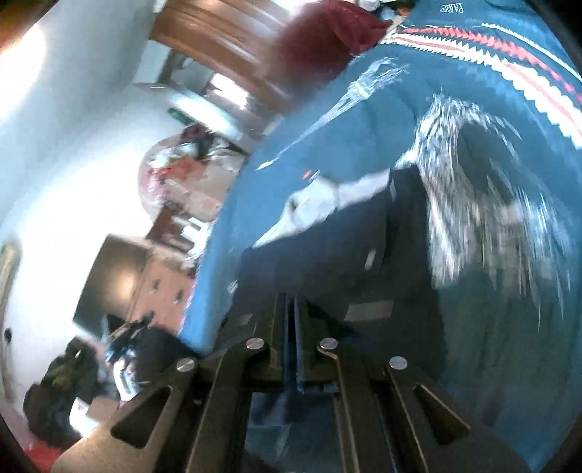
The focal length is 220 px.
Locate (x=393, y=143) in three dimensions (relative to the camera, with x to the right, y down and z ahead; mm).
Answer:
(212, -206, 392)

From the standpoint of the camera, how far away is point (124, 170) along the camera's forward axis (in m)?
1.691

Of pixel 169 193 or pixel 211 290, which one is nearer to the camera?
pixel 211 290

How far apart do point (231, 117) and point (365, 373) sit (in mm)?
2739

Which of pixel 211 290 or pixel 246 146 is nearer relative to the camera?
pixel 211 290

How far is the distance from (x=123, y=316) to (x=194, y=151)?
64.61 inches

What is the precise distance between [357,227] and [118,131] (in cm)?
264.0

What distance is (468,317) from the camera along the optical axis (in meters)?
0.180

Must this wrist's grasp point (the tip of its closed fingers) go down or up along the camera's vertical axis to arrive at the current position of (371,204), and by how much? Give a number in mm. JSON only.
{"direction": "up", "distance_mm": 107}

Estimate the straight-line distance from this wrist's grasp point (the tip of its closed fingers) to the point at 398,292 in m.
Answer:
0.183

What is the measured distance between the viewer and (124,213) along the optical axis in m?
1.648

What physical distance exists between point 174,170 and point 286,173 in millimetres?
1440

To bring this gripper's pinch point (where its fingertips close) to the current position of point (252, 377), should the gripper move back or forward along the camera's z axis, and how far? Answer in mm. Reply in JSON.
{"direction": "back", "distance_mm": 63}

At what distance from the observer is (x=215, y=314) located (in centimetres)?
66.9

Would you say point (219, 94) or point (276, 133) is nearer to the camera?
point (276, 133)

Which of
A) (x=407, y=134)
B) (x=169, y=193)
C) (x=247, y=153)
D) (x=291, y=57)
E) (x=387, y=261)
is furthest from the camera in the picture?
(x=247, y=153)

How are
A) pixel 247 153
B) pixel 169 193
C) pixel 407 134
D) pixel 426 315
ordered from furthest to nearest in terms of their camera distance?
pixel 247 153
pixel 169 193
pixel 407 134
pixel 426 315

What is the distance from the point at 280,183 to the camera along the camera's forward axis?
76.4 centimetres

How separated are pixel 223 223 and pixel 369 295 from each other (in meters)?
0.885

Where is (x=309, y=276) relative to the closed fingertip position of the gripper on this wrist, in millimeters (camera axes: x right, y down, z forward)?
(34, 20, 271)

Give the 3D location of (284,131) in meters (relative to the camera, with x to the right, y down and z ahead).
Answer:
(-0.024, -0.578, 1.050)

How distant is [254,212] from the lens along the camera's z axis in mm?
810

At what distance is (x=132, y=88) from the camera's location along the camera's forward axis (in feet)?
5.750

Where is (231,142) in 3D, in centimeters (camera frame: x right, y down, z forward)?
(-63.3, -111.1, 219.8)

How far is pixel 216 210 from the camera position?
1.853 meters

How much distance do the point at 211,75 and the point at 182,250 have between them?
6.962 ft

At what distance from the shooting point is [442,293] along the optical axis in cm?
21.2
